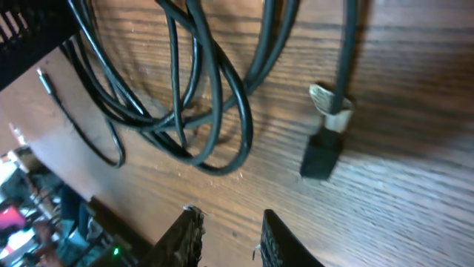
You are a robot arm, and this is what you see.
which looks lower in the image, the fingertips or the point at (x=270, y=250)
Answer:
The point at (x=270, y=250) is lower in the image.
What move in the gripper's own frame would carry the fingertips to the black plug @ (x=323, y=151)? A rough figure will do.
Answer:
Travel 0.03 m right, 0.03 m up and 0.01 m forward.
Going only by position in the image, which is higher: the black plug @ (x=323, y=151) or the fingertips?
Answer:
In the image, the black plug @ (x=323, y=151) appears higher than the fingertips.
